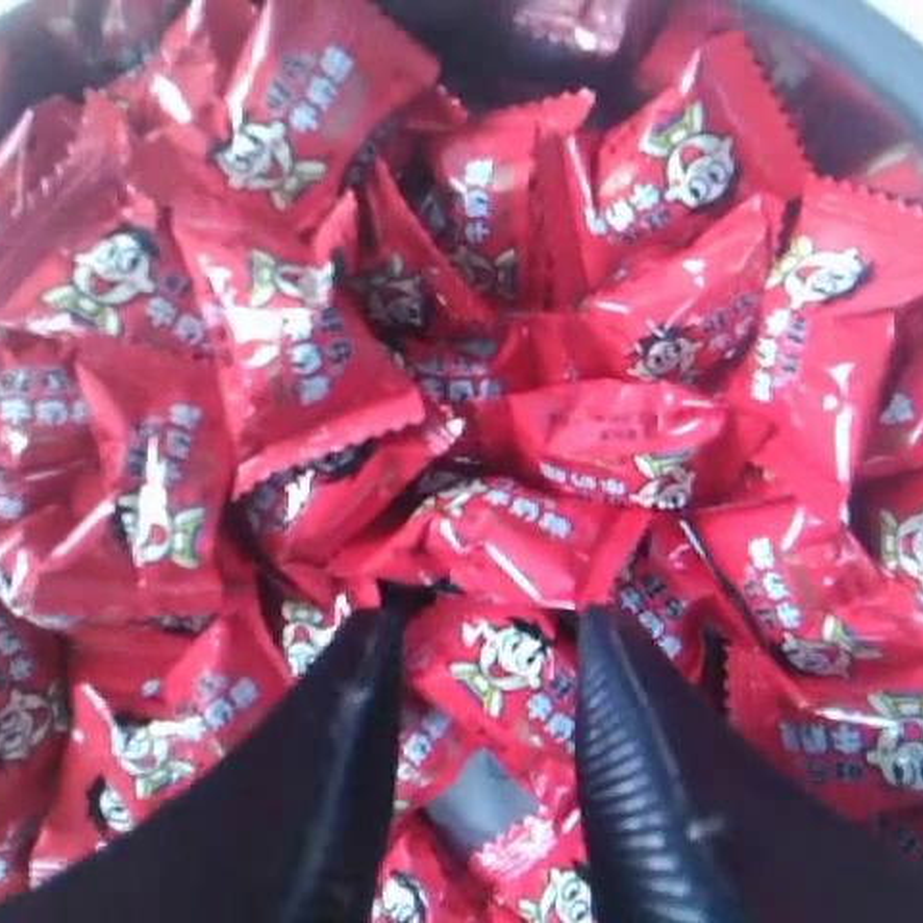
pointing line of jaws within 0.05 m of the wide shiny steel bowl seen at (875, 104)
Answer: nope
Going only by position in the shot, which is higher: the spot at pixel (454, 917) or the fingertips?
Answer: the fingertips
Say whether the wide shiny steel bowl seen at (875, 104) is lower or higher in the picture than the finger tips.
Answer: higher
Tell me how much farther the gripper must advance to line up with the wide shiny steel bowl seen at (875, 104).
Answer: ~32 mm
